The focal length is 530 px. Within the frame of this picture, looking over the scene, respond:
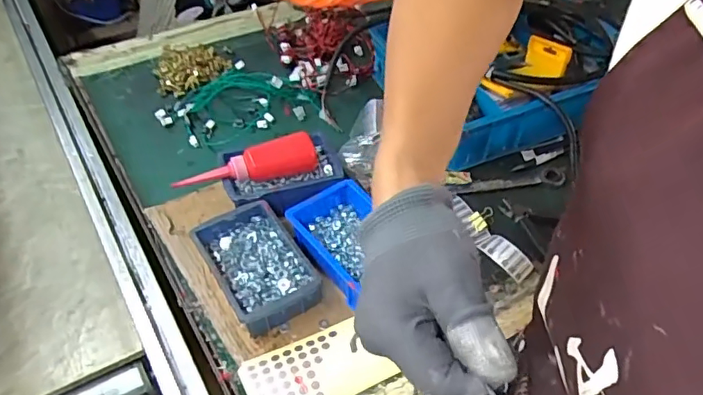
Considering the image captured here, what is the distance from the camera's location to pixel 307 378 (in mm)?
529

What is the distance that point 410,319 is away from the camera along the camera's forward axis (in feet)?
0.814

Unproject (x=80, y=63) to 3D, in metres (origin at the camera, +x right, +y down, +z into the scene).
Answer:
(-0.434, -0.213, 0.932)

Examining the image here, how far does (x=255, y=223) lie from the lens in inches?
25.37

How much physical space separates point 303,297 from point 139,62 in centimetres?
58.7

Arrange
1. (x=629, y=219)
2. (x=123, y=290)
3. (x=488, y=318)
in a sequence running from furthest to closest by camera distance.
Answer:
(x=123, y=290) > (x=488, y=318) > (x=629, y=219)

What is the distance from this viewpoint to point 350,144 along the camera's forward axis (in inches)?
29.10

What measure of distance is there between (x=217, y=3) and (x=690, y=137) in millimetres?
1279

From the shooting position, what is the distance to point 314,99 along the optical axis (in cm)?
85.3

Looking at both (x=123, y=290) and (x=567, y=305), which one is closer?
(x=567, y=305)

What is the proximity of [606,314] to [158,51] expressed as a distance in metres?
0.925

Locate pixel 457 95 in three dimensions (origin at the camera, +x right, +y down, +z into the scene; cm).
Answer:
(6.6, -6.2, 33.0)

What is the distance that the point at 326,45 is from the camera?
0.920 meters

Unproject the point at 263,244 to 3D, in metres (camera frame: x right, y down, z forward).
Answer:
(-0.100, 0.057, 0.629)

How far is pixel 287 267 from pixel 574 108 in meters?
0.470

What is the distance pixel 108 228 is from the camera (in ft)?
2.346

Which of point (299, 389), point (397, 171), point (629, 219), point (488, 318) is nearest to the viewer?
point (629, 219)

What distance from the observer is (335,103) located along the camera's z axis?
2.772ft

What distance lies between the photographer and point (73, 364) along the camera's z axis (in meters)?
0.578

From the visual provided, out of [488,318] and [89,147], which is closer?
[488,318]

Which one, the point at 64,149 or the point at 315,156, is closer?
the point at 315,156

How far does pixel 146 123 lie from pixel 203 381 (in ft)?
1.359

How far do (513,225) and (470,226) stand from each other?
5.7 cm
